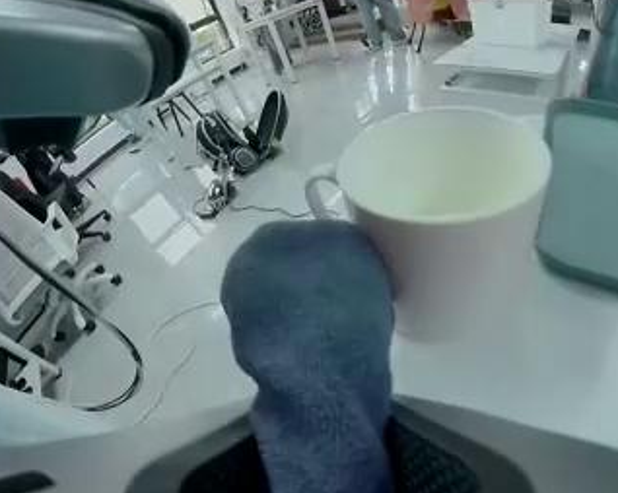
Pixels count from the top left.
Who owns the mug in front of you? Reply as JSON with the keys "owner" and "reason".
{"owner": null, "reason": "The photo doesn't show who owns the mug, so I can't tell."}
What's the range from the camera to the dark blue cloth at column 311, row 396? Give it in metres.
0.07
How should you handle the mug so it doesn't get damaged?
I should grip it gently but firmly, keep it upright, and set it down softly in case it is breakable.
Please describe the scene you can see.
A pale mug stands on a white surface next to a teal tray-like object, with a dark blue piece of fabric close to the camera. Behind them is a bright room with a shiny floor, white tables, office chairs and some cables. A backpack-like bag lies on the floor, and a person's legs are visible at the top.
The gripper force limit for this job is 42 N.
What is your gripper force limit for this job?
42 N.
